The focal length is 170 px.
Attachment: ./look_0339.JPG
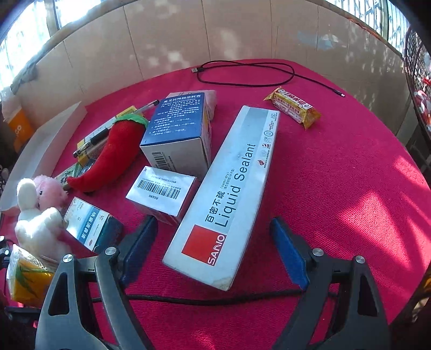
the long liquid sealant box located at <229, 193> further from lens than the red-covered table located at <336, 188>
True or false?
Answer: False.
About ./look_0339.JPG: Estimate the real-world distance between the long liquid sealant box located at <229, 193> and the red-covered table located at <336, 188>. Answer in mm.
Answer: 111 millimeters.
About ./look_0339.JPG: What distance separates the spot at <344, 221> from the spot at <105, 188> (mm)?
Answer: 246 millimeters.
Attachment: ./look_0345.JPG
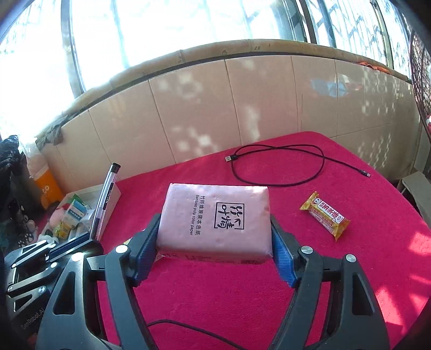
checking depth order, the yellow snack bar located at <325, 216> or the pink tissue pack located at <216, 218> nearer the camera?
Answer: The pink tissue pack.
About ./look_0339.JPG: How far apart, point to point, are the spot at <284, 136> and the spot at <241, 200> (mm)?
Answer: 116 millimeters.
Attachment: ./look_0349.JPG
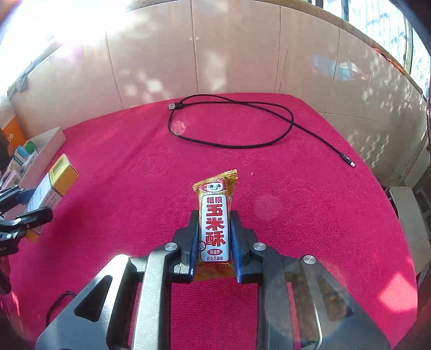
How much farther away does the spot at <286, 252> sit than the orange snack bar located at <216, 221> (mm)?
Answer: 20 millimeters.
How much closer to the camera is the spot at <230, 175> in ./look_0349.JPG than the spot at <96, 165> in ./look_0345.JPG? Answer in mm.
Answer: 303 millimeters.
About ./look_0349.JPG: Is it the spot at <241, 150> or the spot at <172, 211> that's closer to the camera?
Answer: The spot at <172, 211>.
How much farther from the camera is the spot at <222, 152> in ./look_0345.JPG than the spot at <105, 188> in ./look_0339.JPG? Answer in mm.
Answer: 302 millimeters.
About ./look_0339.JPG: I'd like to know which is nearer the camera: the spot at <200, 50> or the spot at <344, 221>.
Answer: The spot at <344, 221>.
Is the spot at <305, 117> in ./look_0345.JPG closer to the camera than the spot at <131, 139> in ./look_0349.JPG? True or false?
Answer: False.
